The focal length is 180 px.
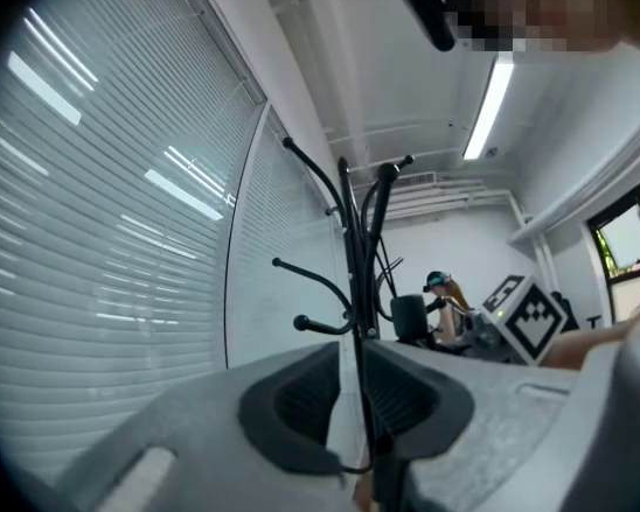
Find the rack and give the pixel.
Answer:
[361,250]

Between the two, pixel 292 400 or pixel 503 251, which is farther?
pixel 503 251

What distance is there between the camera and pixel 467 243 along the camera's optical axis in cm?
233.7

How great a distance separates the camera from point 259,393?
54 millimetres

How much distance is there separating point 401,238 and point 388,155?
139.9 cm

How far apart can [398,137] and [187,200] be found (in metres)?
2.711

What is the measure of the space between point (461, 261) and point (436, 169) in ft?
5.443

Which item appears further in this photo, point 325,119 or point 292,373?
point 325,119

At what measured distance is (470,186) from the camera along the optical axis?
2.268m

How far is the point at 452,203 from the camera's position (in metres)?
2.432

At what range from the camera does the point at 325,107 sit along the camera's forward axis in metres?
1.848

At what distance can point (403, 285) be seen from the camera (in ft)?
8.663

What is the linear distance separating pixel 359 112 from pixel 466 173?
214.1cm

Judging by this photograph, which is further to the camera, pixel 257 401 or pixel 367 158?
pixel 367 158

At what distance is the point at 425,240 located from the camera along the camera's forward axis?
104.28 inches

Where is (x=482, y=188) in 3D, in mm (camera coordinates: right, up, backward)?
(2746, 1185, -2157)

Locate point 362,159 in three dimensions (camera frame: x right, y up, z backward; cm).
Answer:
(63.6, 152.0, -248.3)

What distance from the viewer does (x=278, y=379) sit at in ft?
0.209
